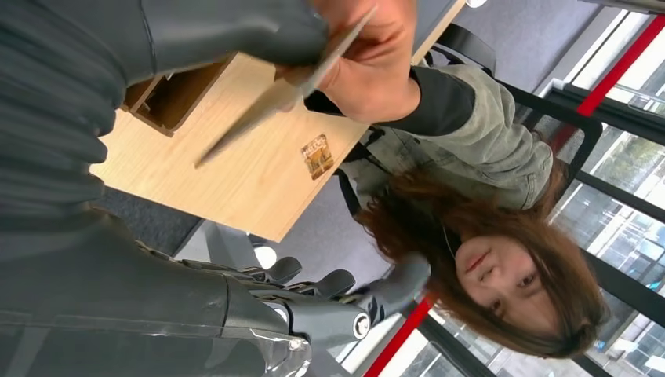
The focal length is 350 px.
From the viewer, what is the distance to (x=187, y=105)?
30.3cm

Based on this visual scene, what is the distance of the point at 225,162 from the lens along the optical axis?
1.868ft

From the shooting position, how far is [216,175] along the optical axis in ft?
1.88

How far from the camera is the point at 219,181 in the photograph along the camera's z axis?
58.4 cm

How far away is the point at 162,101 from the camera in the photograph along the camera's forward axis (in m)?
0.32

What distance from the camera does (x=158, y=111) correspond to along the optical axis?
32.1cm

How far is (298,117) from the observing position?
618 millimetres

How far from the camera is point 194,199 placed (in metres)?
0.57
